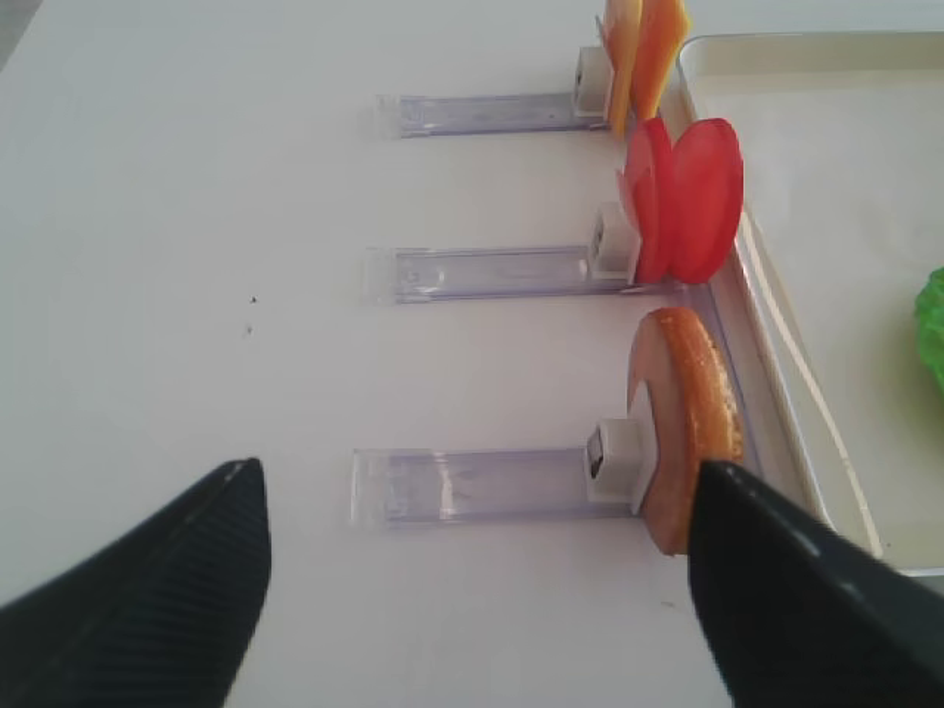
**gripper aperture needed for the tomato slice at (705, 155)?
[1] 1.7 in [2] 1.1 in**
[2] 1.1 in

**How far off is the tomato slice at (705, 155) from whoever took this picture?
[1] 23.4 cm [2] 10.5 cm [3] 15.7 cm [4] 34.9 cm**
[4] 34.9 cm

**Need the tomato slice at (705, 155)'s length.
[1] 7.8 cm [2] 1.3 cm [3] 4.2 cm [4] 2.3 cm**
[1] 7.8 cm

